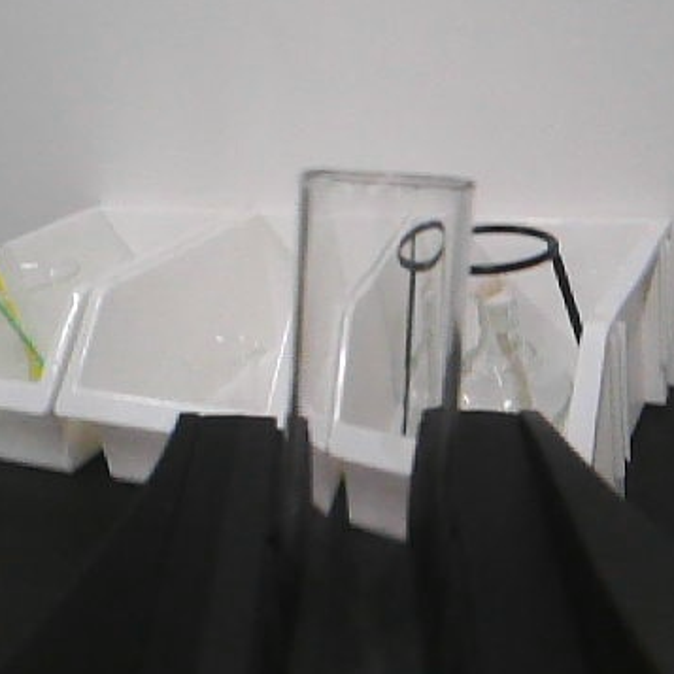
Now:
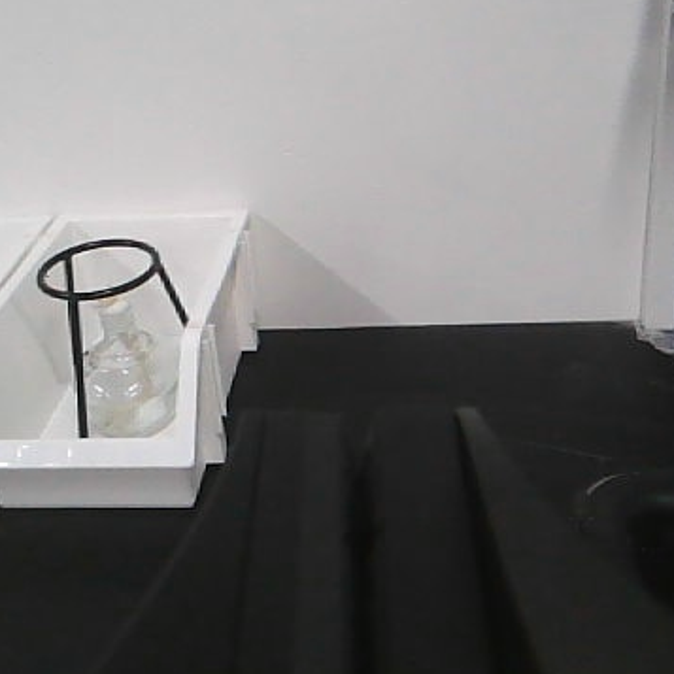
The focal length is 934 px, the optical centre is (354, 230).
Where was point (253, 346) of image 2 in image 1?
[662, 399]
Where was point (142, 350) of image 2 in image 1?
[523, 362]
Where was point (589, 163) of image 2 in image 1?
out of view
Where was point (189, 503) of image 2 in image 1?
hidden
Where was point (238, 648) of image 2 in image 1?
on the gripper
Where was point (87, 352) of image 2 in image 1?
[457, 353]
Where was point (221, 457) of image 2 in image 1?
hidden
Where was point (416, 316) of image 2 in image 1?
out of view
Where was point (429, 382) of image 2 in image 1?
out of view
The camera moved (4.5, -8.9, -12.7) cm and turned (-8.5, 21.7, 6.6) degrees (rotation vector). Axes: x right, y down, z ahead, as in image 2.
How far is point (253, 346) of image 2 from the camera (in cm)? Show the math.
In image 1: (662, 399)
Lens distortion: small
With the camera's turn undone = (662, 399) rotated by (8.5, -21.7, -6.6) degrees = (305, 238)
Shift in y = 238 − 346 = -108 px
Pixels from centre = 238 − 230 = 8 px
Depth = (focal length × move down − pixels from centre × move ahead) / shift = (934 × (-8.9) − 8 × (-12.7)) / (-108) = (-8312.6 − (-101.6)) / (-108) = -8211 / (-108) = 76.0 cm
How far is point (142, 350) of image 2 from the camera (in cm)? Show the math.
In image 1: (523, 362)
Lens distortion: small
With the camera's turn undone = (523, 362) rotated by (8.5, -21.7, -6.6) degrees = (171, 222)
Shift in y = 222 − 350 = -128 px
Pixels from centre = 222 − 230 = -8 px
Depth = (focal length × move down − pixels from centre × move ahead) / shift = (934 × (-8.9) − (-8) × (-12.7)) / (-128) = (-8312.6 − 101.6) / (-128) = -8414.2 / (-128) = 65.7 cm
